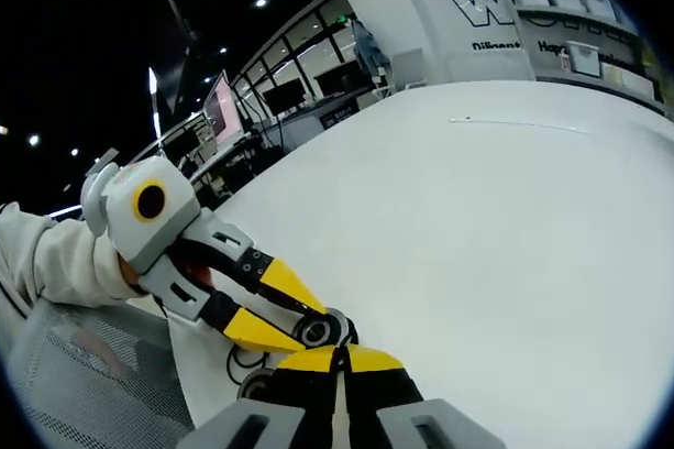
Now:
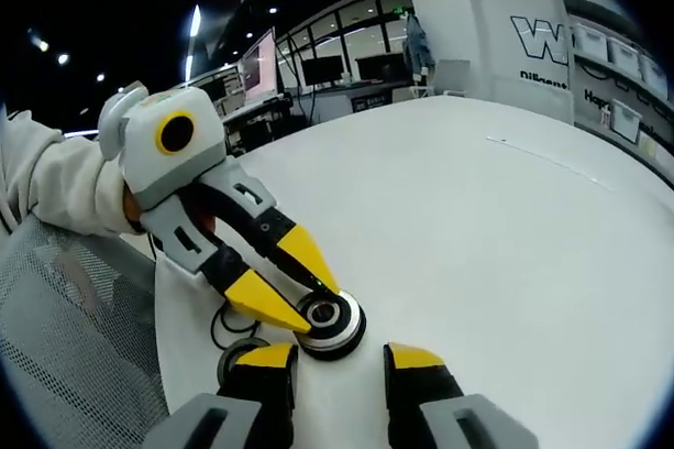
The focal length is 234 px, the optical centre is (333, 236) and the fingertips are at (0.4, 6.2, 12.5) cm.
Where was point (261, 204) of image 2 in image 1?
[240, 246]
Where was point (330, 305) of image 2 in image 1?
[321, 324]
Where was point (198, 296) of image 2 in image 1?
[211, 342]
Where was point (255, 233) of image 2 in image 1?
[240, 275]
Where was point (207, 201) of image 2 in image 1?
[193, 254]
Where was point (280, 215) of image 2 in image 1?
[258, 253]
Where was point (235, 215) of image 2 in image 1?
[220, 261]
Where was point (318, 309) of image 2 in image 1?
[311, 330]
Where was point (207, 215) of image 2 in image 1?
[197, 266]
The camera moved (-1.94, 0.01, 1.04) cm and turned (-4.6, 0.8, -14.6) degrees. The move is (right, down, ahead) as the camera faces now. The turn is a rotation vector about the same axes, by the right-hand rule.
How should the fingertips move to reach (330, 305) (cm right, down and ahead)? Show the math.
In image 1: (321, 324)
Lens distortion: small
With the camera's turn undone = (321, 324) rotated by (4.6, -0.8, 14.6) degrees = (299, 297)
Parallax in x = 299 - 330 = -31 px
Pixels from centre = 299 - 333 = -34 px
Depth = (focal length * move right - pixels from centre * move ahead) / parallax = (234 * (-1.94) - (-34) * 1.04) / (-31) = (-453.96 - (-35.36)) / (-31) = -418.6 / (-31) = 13.5 cm
Right of the camera = (x - centre x) * depth / focal length = (330 - 333) * 13.5 / 234 = -0.2 cm
Down from the camera = (y - centre y) * depth / focal length = (305 - 236) * 13.5 / 234 = 4.0 cm
From the fingertips = (right, down, depth) - fingertips = (-0.2, 4.0, 13.5) - (0.4, 6.2, 12.5) = (-0.6, -2.2, 1.0) cm
Is that point where the fingertips would close? no
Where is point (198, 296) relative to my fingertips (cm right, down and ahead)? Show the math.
In image 1: (211, 342)
Lens distortion: too large to triangulate
Depth: about 18.6 cm
Right of the camera: about -12.5 cm
Down from the camera: about 5.6 cm
From the fingertips = (right, down, depth) - fingertips = (-12.5, 5.6, 18.6) - (0.4, 6.2, 12.5) = (-12.9, -0.6, 6.1) cm
Is that point where the fingertips would close? no
